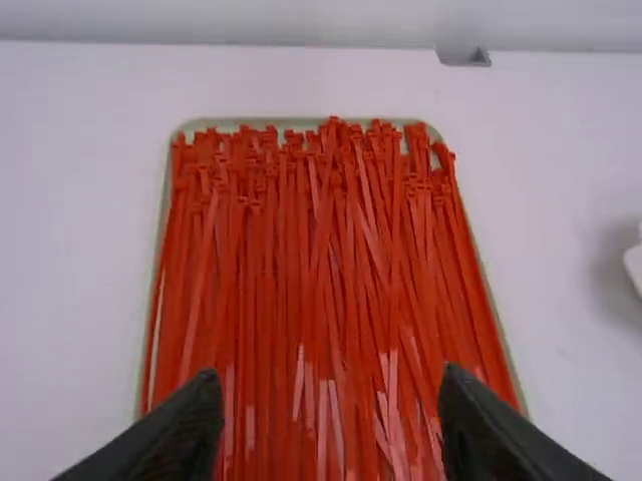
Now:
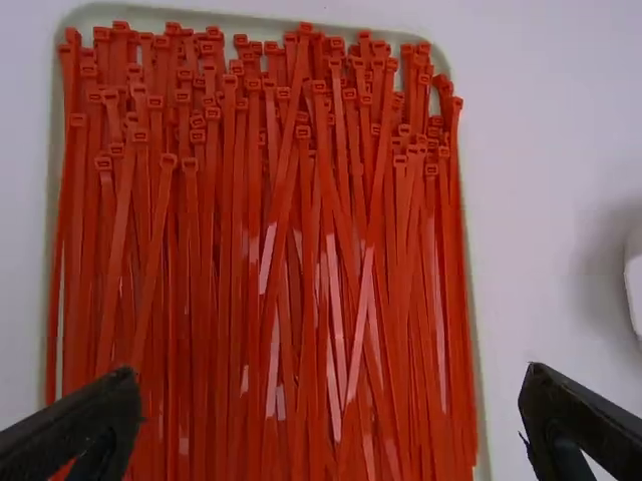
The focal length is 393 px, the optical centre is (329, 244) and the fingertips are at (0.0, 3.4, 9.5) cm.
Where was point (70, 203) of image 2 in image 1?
[172, 235]
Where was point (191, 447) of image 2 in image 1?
[256, 415]
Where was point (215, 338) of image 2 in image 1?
[275, 326]
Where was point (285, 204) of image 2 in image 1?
[326, 229]
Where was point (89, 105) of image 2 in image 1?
[189, 175]
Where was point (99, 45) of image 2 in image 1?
[197, 142]
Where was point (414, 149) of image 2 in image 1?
[422, 186]
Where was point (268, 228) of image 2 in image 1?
[314, 246]
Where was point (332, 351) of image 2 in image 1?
[373, 338]
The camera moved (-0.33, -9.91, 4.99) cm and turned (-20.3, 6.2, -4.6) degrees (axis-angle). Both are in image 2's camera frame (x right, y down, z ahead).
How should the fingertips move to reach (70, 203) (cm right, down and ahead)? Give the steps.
In image 1: (172, 235)
Lens distortion: small
With the camera's turn undone = (172, 235) rotated by (20.3, -6.2, 4.6) degrees = (111, 67)
Disparity in y = 67 - 203 = -136 px
Pixels from centre = 67 - 244 = -177 px
Depth = (focal length * move down - pixels from centre * move ahead) / disparity = (393 * (-9.91) - (-177) * 4.99) / (-136) = (-3894.63 - (-883.23)) / (-136) = -3011.4 / (-136) = 22.1 cm
Right of the camera: about -14.8 cm
Down from the camera: about -2.3 cm
Offset = (right, down, depth) - fingertips = (-14.8, -2.3, 22.1) - (0.0, 3.4, 9.5) = (-14.8, -5.7, 12.6) cm
Would closing now pinch that exact spot? no
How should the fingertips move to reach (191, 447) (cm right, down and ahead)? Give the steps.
In image 1: (256, 415)
Lens distortion: small
With the camera's turn undone = (256, 415) rotated by (20.3, -6.2, 4.6) degrees = (211, 261)
Disparity in y = 261 - 447 = -186 px
Pixels from centre = 261 - 244 = 17 px
Depth = (focal length * move down - pixels from centre * move ahead) / disparity = (393 * (-9.91) - 17 * 4.99) / (-186) = (-3894.63 - 84.83) / (-186) = -3979.46 / (-186) = 21.4 cm
Right of the camera: about -7.6 cm
Down from the camera: about 11.3 cm
Offset = (right, down, depth) - fingertips = (-7.6, 11.3, 21.4) - (0.0, 3.4, 9.5) = (-7.6, 7.9, 11.9) cm
Would closing now pinch that exact spot? no
